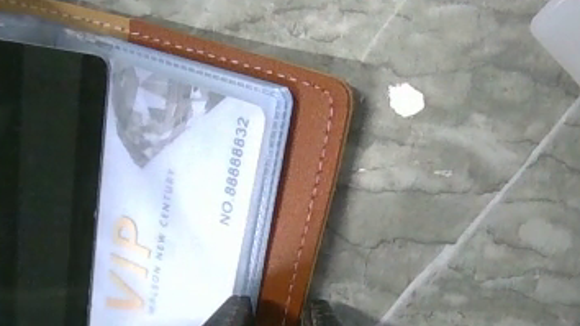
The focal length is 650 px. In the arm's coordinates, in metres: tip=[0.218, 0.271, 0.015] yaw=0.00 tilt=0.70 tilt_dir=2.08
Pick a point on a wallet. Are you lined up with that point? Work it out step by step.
Wallet: at (317, 138)
Spot straight below the gripper: (288, 305)
Offset right in the image: about 0.006 m
Offset up in the image: about 0.039 m
Image right, in the arm's axes = (cos(yaw), sin(yaw)) = (cos(0.00), sin(0.00)) = (1.000, 0.000)
Image up, in the arm's axes = (-sin(yaw), cos(yaw)) = (0.000, 1.000)
Move = offset right * image right + offset up * image up = 0.006 * (1.000, 0.000) + 0.039 * (0.000, 1.000) = (0.006, 0.039) m
New position = tip + move = (0.218, 0.271) + (0.006, 0.039) = (0.224, 0.310) m
Length of the move = sqrt(0.006^2 + 0.039^2) = 0.039 m
Lined up (within 0.02 m)? 0.039 >= 0.02, so no
